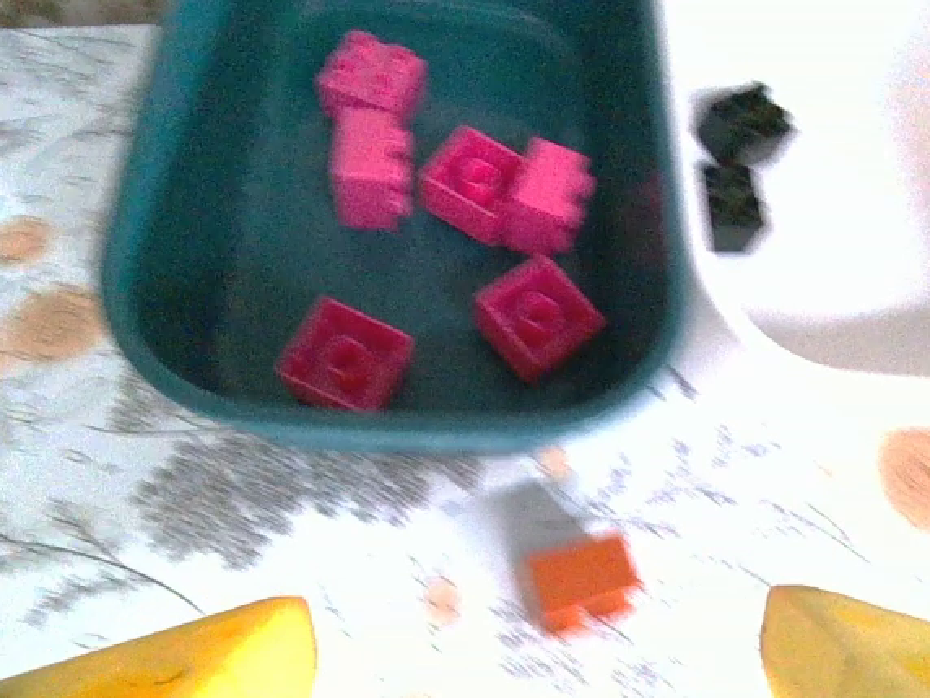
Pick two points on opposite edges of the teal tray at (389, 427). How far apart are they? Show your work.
True span ≈ 16.4 cm
Edge pixels: (106, 226), (682, 226)
Span in pixels = 682 − 106 = 576 px
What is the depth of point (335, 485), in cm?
21.7
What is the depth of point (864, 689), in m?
0.066
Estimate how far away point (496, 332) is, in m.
0.228
